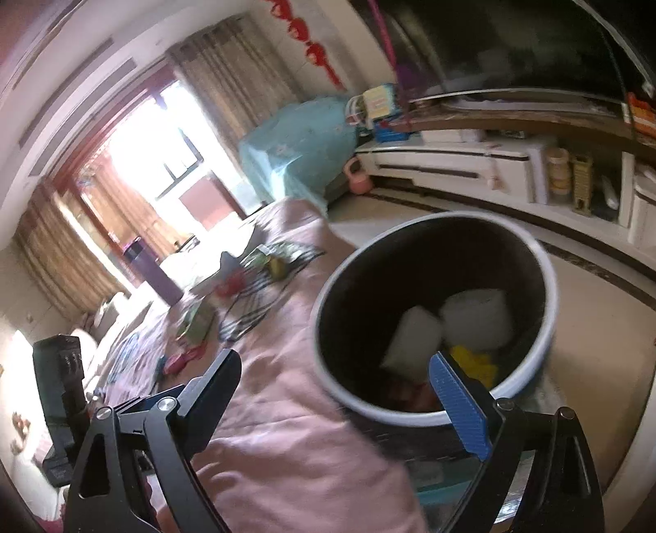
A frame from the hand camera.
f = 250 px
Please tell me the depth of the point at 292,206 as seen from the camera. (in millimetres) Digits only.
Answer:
614
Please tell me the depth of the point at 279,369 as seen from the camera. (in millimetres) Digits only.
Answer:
234
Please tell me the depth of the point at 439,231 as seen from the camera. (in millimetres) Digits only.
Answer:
244
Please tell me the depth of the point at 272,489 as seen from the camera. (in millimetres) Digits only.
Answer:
142
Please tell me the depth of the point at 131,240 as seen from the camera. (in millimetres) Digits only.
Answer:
2901
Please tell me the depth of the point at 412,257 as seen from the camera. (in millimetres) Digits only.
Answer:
268
